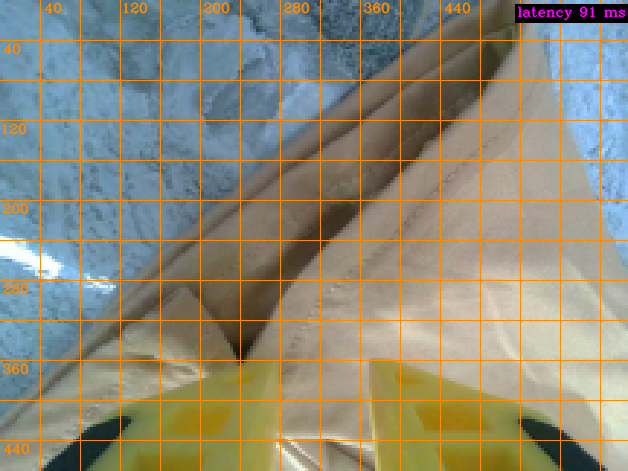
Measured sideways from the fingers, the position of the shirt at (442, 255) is 30 millimeters right.
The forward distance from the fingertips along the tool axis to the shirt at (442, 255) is 19 millimeters.
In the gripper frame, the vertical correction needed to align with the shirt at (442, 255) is 24 millimeters up.
